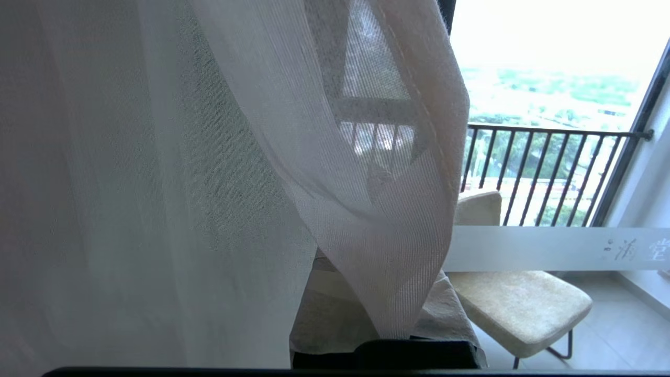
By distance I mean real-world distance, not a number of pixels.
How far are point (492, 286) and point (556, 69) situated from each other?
4.586ft

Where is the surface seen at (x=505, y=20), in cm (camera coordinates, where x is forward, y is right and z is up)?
(186.9, 94.2, 100.0)

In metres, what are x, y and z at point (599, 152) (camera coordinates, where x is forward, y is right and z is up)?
(2.267, 1.770, 0.321)

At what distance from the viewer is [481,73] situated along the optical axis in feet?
6.49

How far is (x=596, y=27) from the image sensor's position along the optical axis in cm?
195.9

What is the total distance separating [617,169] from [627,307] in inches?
35.81

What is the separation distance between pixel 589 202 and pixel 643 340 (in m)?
0.89

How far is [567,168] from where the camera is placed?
2272 mm

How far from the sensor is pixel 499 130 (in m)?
2.12

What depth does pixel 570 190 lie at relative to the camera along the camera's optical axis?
7.651ft

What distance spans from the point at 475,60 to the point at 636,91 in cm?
116.7

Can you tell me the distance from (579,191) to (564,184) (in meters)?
0.15

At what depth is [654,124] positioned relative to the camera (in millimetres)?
2162

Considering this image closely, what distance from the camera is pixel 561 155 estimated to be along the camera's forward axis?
2230 millimetres

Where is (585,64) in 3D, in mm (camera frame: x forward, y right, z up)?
(2067, 1532, 838)

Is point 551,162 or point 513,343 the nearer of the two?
point 513,343

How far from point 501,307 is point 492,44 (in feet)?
4.71

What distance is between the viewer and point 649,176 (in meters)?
2.20

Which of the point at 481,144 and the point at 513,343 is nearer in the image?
the point at 513,343

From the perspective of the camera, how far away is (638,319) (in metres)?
2.12
